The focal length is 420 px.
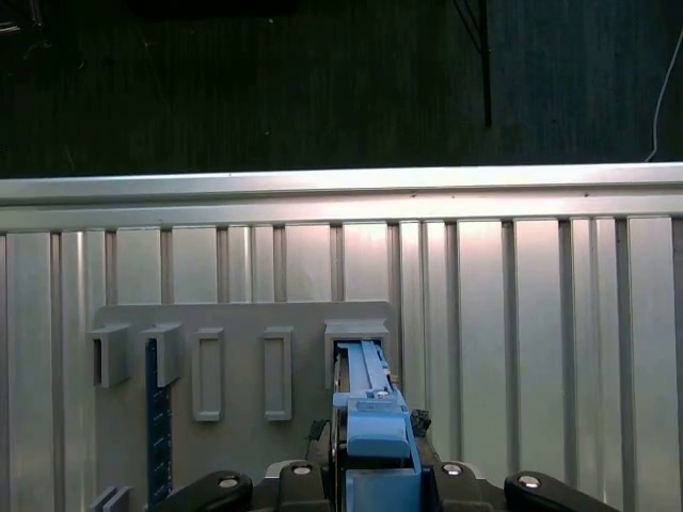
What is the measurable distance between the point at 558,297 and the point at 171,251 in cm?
27.3

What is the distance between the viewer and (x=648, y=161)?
111.7cm

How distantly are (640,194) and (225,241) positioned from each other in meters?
0.293

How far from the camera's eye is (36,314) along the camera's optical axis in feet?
0.959

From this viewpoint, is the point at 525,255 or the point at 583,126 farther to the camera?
the point at 583,126

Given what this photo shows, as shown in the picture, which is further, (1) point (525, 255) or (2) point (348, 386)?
(1) point (525, 255)

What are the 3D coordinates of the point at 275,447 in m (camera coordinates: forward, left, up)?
(0.283, 0.044, -0.126)

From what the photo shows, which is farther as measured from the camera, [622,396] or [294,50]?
[294,50]

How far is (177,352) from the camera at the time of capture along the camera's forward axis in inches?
11.04

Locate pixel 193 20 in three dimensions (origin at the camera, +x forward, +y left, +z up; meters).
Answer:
(1.112, 0.394, 0.639)

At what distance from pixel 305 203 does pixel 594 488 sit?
0.282m

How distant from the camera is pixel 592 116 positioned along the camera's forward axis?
44.03 inches

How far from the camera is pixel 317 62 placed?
1.111 m

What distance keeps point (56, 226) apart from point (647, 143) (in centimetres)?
134.4

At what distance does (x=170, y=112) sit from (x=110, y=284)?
3.154 ft

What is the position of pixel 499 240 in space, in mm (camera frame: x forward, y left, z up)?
(293, -110, 14)

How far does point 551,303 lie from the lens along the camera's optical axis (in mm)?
292

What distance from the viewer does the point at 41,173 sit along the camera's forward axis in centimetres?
112.3

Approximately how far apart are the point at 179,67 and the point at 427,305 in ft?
3.606

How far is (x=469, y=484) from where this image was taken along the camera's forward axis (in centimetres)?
10.3

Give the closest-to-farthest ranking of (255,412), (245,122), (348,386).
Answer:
(348,386) → (255,412) → (245,122)

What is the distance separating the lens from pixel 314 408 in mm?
282

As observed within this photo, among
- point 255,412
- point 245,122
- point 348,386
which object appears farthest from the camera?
point 245,122
